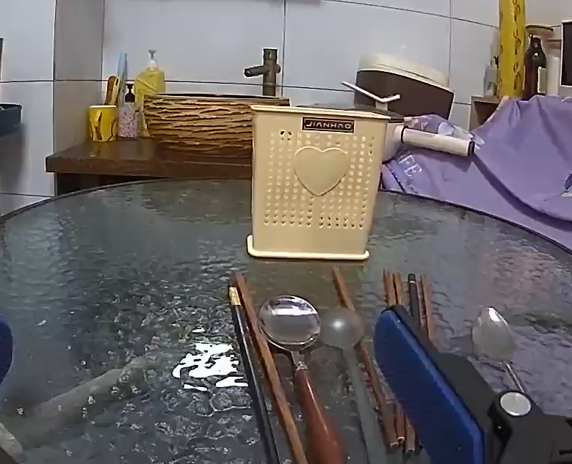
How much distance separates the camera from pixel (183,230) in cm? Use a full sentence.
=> The picture puts pixel (183,230) at a depth of 54.6 centimetres.
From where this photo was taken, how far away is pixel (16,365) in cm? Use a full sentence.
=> The estimated depth of pixel (16,365) from the camera is 24.9 centimetres.
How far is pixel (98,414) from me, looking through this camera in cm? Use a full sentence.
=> From where the picture was taken, pixel (98,414) is about 22.6 centimetres away.
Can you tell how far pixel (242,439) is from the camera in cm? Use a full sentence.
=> Along the camera's viewing axis, pixel (242,439) is 22.7 centimetres out.
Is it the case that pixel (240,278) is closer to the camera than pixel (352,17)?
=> yes
